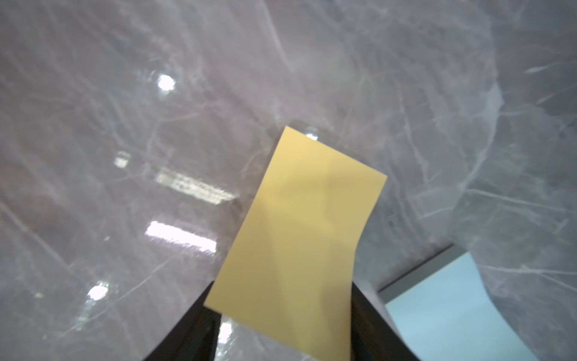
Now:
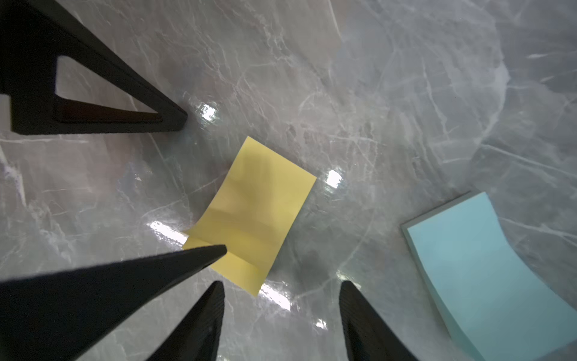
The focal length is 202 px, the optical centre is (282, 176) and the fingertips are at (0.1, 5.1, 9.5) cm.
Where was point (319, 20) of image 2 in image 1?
[253, 39]
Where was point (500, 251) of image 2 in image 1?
[481, 309]
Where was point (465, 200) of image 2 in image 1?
[448, 264]
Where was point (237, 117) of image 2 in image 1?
[158, 197]
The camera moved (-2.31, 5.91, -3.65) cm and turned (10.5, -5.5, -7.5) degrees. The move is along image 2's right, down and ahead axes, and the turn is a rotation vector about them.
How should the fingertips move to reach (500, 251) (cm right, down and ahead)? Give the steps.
Same point in image 1: (481, 309)
Lens distortion: small
Without the rotation = (481, 309) rotated by (-10.5, 5.5, 7.5) degrees = (539, 429)
Parallax in y = 429 - 251 = 178 px
Pixels from centre = 429 - 176 = 253 px
Depth = (focal length * move down - pixels from centre * move ahead) / parallax = (202 * 5.91 - 253 * (-3.65)) / 178 = (1193.82 - (-923.45)) / 178 = 2117.27 / 178 = 11.9 cm
Right of the camera ≈ 12.9 cm
Down from the camera ≈ 4.1 cm
From the fingertips = (right, down, depth) - fingertips = (12.9, 4.1, 11.9) - (0.1, 5.1, 9.5) = (12.8, -1.0, 2.4) cm
Between the fingers? no
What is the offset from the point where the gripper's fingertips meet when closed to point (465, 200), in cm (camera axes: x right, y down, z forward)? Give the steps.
Same point in image 1: (448, 264)
Lens distortion: small
Without the rotation = (448, 264) rotated by (-10.5, 5.5, 7.5) degrees = (489, 352)
Parallax in y = 352 - 200 = 152 px
Pixels from centre = 352 - 176 = 176 px
Depth = (focal length * move down - pixels from centre * move ahead) / parallax = (202 * 5.91 - 176 * (-3.65)) / 152 = (1193.82 - (-642.4)) / 152 = 1836.22 / 152 = 12.1 cm
Right of the camera = (x - centre x) * depth / focal length = (465 - 282) * 12.1 / 202 = 11.0 cm
Down from the camera = (y - centre y) * depth / focal length = (200 - 176) * 12.1 / 202 = 1.4 cm
From the fingertips = (right, down, depth) - fingertips = (11.0, 1.4, 12.1) - (0.1, 5.1, 9.5) = (10.9, -3.7, 2.6) cm
Between the fingers? no
